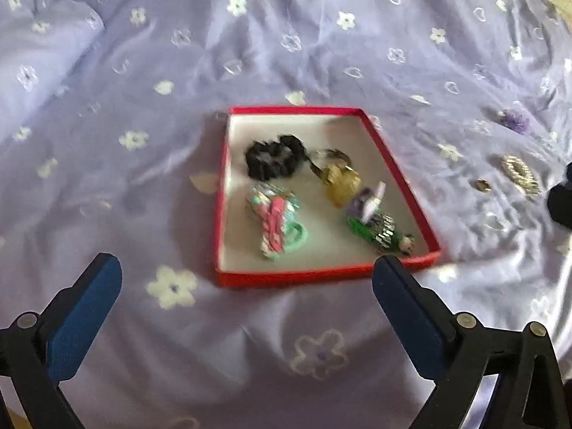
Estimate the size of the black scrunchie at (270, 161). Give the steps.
True size ~ 7.9 cm
Edge pixels: (246, 163), (306, 152)
Size in pixels = sqrt((306 - 246)**2 + (163 - 152)**2) = 61 px
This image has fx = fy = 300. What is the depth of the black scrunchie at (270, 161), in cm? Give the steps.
Distance from the camera = focal length * true size / size in pixels = 300 * 7.9 / 61 = 38.9 cm
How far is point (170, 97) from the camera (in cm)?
51.1
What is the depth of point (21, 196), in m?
0.32
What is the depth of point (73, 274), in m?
0.24
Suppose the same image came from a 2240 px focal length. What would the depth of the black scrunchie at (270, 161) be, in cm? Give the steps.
Distance from the camera = focal length * true size / size in pixels = 2240 * 7.9 / 61 = 290.1 cm
